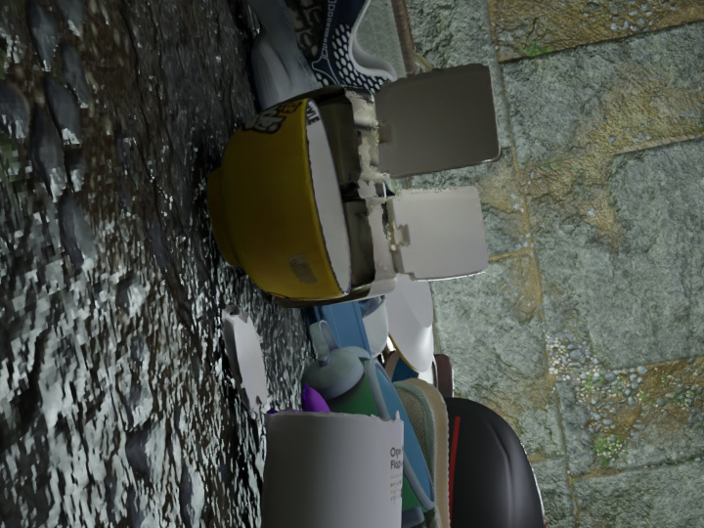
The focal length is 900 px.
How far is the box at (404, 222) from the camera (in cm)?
61.3
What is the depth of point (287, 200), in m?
0.493
